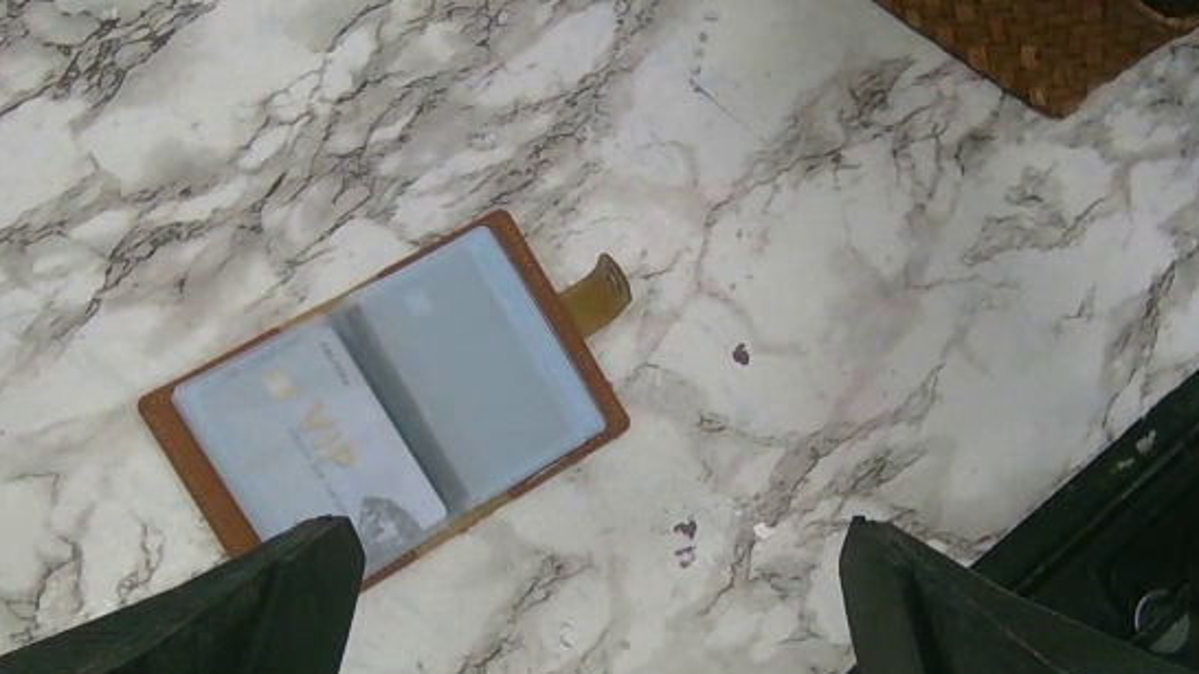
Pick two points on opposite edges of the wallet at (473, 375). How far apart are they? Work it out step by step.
Physical span ≈ 18.3 cm
Endpoints: (207, 516), (628, 294)
Span in the image = √((628 - 207)² + (516 - 294)²) = 476 px
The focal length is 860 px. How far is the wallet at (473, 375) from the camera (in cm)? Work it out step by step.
Distance = focal length × physical span / span in the image = 860 × 18.3 / 476 = 33.1 cm
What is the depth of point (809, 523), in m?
0.38
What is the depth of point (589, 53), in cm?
37.2
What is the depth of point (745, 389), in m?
0.38
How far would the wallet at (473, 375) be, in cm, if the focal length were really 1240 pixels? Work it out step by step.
Distance = focal length × physical span / span in the image = 1240 × 18.3 / 476 = 47.7 cm
